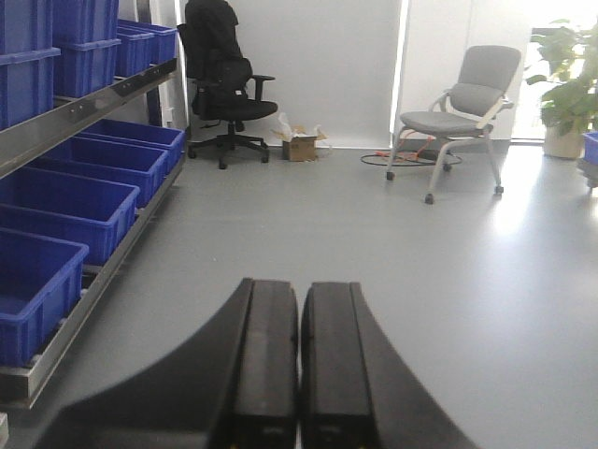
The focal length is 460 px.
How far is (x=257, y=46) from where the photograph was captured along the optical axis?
11.331ft

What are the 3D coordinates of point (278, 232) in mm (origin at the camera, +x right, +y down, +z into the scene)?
(-48, 146, 2283)

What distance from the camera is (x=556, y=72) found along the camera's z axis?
3365 mm

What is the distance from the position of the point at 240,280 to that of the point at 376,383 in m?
1.822

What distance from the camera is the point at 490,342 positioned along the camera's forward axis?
5.023ft

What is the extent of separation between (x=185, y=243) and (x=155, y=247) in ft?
0.442

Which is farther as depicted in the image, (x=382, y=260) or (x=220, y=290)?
(x=382, y=260)

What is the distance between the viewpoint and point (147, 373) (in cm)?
7.7

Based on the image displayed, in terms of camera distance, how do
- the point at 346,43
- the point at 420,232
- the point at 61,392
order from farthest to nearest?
the point at 346,43 > the point at 420,232 > the point at 61,392

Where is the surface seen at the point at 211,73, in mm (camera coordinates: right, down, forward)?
(-531, -896, 3171)

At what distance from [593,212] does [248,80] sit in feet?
7.470

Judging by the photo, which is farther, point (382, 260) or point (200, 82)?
point (200, 82)

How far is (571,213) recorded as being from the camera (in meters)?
2.530

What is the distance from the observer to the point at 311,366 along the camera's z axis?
0.281ft

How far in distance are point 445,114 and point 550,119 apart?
1.069 metres

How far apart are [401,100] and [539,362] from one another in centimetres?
244.1

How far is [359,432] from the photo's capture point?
2.87 inches

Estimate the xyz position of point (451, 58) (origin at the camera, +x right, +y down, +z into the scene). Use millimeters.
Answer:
(1210, -1073, 3415)

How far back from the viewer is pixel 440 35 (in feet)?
11.042

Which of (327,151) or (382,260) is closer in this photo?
(382,260)

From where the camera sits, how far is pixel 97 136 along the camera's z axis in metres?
2.292

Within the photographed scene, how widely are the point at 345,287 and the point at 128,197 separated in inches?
66.26

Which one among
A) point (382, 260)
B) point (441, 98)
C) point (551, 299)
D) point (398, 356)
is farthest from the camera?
point (441, 98)
